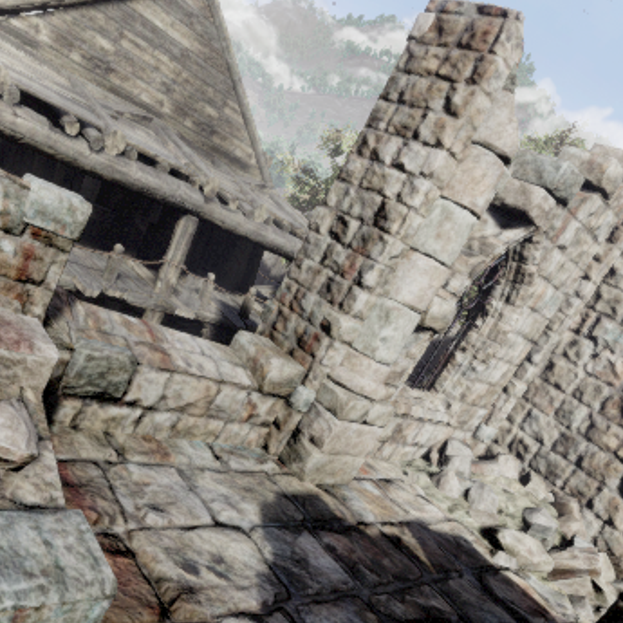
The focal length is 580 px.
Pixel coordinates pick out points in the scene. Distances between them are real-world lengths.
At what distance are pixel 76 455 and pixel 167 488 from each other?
888 mm

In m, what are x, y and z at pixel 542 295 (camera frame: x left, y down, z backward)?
(-3.76, -0.18, -10.22)

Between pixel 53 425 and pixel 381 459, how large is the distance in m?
5.71

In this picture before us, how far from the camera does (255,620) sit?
407 centimetres

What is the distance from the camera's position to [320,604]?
15.4 ft

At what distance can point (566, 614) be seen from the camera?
7306mm

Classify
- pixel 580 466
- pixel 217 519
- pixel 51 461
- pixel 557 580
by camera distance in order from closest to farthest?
pixel 51 461 < pixel 217 519 < pixel 557 580 < pixel 580 466

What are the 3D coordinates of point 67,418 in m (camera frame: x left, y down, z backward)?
(2.35, 1.03, -5.25)

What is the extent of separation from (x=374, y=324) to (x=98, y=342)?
322cm

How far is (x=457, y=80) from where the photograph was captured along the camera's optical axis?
6.76 meters

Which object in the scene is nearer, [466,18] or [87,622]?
[87,622]

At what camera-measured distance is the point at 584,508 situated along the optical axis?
9892 mm

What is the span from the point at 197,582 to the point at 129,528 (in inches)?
27.9

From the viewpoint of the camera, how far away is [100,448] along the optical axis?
5.22 m

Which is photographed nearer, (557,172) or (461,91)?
(461,91)

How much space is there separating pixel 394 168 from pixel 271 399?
3008 millimetres

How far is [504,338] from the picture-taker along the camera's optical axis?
10.1 m

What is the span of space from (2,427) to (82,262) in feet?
30.1

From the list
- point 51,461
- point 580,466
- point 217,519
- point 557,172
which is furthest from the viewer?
point 580,466

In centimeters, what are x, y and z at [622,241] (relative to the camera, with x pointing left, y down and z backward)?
(-509, -106, -1057)

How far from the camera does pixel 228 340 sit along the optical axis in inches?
553

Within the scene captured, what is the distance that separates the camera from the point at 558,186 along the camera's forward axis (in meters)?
8.81

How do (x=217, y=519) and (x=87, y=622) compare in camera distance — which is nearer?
(x=87, y=622)
